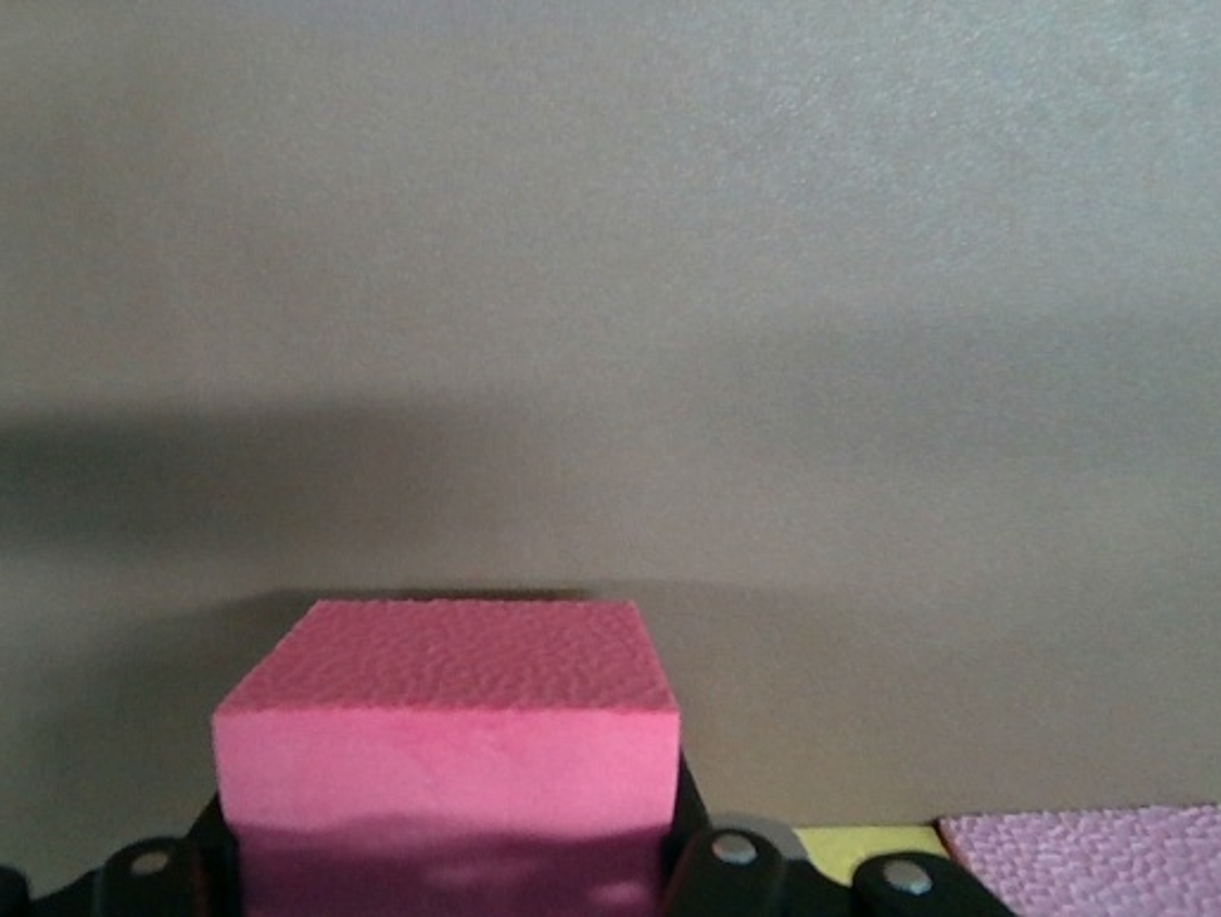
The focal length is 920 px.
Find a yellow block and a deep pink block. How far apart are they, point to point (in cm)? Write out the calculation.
Yellow block: pixel (837, 846), depth ≈ 19.7 cm
Deep pink block: pixel (445, 773), depth ≈ 11.4 cm
Offset in the image plane ≈ 9.1 cm
Depth offset = 19.7 - 11.4 = 8.3 cm
Distance = sqrt(offset in the image plane^2 + depth offset^2) = sqrt(9.1^2 + 8.3^2) = 12.3 cm
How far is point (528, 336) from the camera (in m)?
0.190
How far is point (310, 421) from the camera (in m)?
0.195
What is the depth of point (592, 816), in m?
0.115
